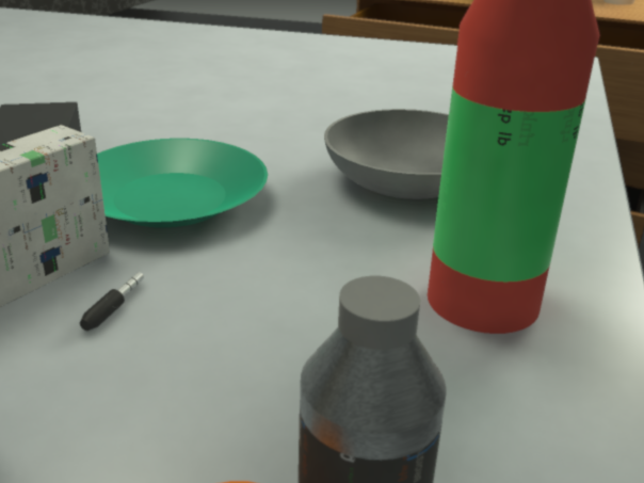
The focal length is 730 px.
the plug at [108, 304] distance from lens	47 cm
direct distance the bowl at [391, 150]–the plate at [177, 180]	21 cm
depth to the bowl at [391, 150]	72 cm
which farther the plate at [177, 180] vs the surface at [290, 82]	the surface at [290, 82]
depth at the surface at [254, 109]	84 cm
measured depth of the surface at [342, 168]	63 cm
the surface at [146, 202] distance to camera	62 cm
